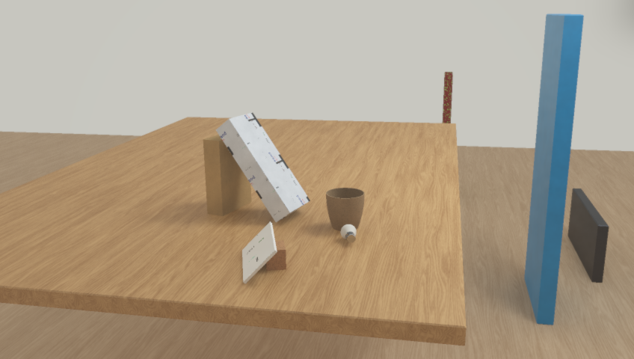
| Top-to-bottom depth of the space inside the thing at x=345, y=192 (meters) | 0.069 |
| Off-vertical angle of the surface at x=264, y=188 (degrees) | 0 |
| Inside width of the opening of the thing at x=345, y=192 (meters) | 0.073 |
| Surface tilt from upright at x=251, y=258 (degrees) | 45 |
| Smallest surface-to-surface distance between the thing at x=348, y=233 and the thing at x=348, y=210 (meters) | 0.025 |
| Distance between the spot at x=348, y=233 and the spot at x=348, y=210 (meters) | 0.067 |
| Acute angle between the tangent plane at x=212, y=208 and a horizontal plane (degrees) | 90 |
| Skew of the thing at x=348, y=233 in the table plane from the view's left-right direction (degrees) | 84 |
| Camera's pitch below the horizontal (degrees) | 15 |
